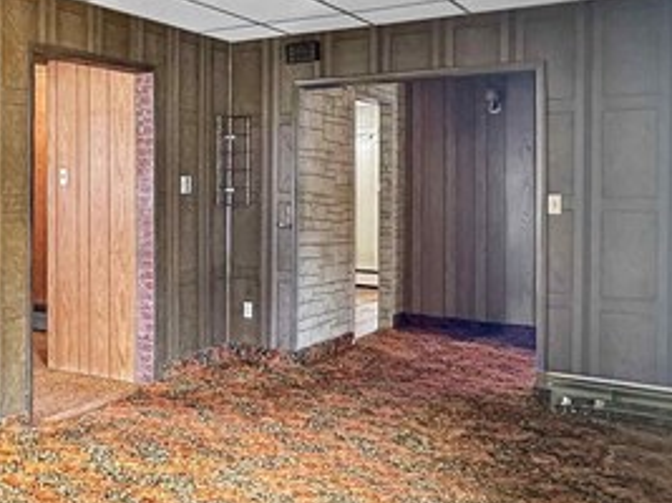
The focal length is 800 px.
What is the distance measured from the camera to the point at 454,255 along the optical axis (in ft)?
27.6

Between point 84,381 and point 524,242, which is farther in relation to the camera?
point 524,242

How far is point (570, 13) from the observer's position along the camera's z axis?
5.42 m

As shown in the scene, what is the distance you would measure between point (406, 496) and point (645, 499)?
1033 millimetres

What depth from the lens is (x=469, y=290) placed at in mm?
8364

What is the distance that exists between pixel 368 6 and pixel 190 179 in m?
1.76

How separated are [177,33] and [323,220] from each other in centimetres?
196

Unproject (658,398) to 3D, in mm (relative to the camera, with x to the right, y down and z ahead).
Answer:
(1819, 867, 5241)

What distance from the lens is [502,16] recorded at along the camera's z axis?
18.2ft

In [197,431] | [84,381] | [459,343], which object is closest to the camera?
[197,431]

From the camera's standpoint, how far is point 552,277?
552 centimetres

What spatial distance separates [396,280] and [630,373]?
322cm

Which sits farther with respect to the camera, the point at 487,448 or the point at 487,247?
the point at 487,247

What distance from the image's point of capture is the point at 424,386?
5847 mm

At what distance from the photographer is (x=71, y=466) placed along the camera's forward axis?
3711 mm

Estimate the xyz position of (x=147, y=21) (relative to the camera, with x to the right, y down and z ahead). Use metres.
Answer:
(-1.30, -1.58, 5.32)

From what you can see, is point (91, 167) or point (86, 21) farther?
point (91, 167)

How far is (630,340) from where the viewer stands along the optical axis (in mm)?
5377

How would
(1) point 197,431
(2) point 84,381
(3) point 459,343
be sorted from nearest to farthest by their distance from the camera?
(1) point 197,431 → (2) point 84,381 → (3) point 459,343

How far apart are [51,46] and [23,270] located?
1.33m

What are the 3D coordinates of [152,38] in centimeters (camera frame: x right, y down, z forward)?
(-128, -147, 539)

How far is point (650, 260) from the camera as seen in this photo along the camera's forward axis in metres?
5.32

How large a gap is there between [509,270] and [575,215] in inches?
111
